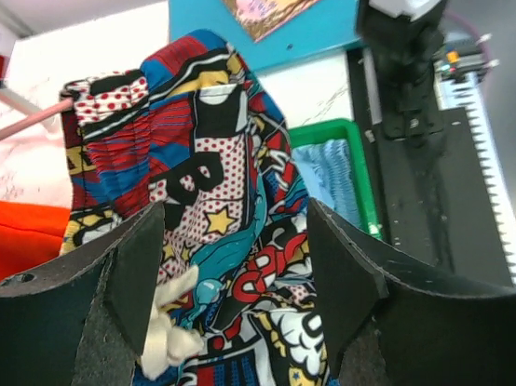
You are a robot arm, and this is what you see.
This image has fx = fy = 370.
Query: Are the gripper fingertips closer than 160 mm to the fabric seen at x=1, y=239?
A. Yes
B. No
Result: B. No
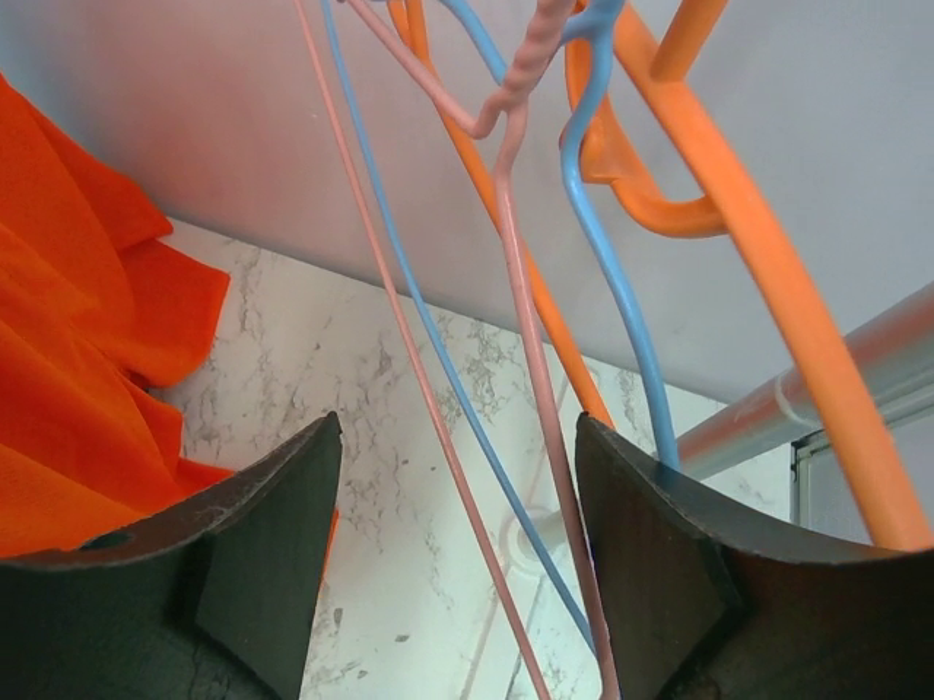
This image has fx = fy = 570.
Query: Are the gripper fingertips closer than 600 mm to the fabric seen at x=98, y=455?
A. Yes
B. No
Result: A. Yes
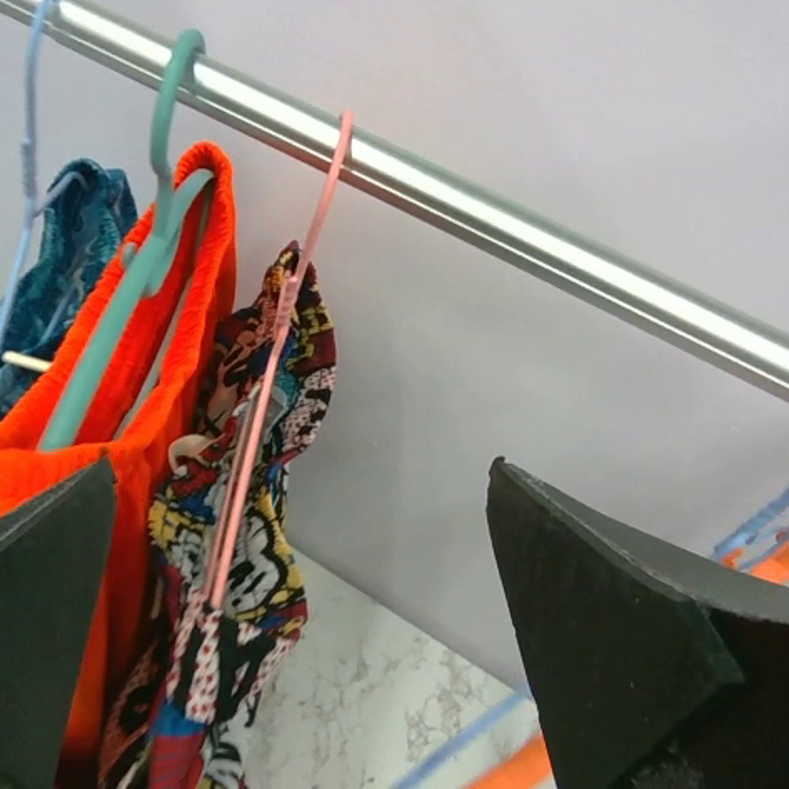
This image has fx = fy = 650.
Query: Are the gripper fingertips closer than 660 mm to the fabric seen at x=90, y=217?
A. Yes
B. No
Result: A. Yes
